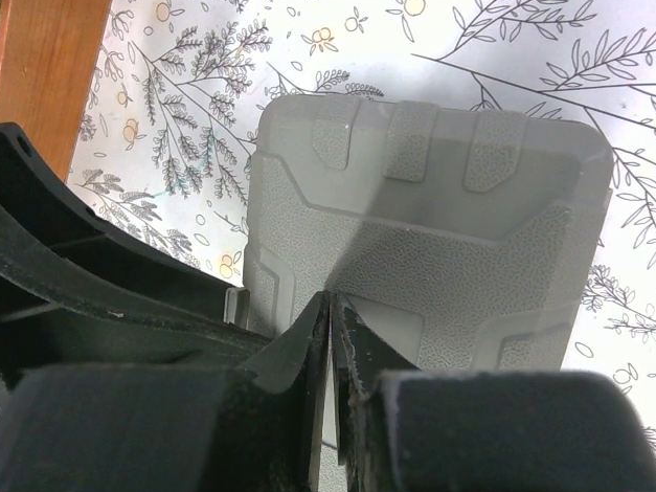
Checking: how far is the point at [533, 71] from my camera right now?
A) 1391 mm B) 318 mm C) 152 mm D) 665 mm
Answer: C)
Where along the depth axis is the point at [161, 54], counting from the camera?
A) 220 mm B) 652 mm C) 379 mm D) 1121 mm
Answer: A)
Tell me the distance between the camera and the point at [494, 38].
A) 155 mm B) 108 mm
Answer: A)
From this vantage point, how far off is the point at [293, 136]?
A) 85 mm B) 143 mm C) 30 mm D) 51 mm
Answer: B)
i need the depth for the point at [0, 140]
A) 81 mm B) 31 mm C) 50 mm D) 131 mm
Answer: D)
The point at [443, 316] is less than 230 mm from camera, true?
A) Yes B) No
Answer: A)
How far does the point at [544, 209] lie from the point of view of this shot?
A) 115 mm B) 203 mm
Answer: A)
